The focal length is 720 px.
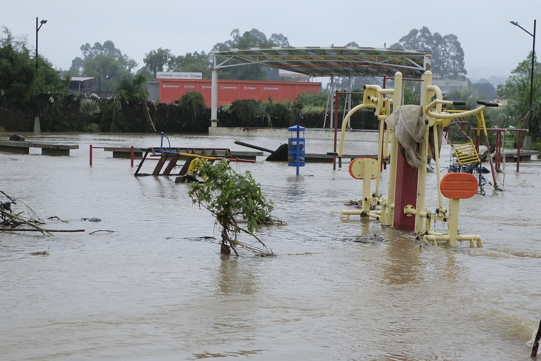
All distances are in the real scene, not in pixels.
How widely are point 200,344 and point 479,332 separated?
2243mm

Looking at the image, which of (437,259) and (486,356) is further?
(437,259)

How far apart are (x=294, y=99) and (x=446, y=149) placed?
28.2 metres

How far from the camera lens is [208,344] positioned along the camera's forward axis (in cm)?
505

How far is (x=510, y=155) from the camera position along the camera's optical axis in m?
31.5

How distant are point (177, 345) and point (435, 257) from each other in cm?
490

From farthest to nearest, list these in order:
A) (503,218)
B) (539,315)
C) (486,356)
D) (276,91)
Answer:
(276,91) → (503,218) → (539,315) → (486,356)

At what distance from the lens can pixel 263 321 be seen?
18.9 feet

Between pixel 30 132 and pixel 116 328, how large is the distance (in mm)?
43334

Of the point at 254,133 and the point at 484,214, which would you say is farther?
the point at 254,133

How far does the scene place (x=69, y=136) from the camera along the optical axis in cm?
4343

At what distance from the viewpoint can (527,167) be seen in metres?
29.6

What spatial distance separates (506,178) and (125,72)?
51.8m

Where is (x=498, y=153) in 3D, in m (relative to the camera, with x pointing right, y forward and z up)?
(7.66, 24.17, 0.89)

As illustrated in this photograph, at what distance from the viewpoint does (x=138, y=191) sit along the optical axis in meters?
16.6

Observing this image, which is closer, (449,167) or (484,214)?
(484,214)

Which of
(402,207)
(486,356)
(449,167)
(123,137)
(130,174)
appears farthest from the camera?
(123,137)

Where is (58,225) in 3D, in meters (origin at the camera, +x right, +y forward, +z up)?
(-3.23, 11.12, -0.70)

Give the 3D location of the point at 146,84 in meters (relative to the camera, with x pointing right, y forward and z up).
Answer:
(-10.58, 62.98, 8.12)

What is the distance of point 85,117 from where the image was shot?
48469 mm

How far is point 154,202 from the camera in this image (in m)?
14.6

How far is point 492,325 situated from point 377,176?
6.95 meters

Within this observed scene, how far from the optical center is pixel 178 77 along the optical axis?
71581 millimetres
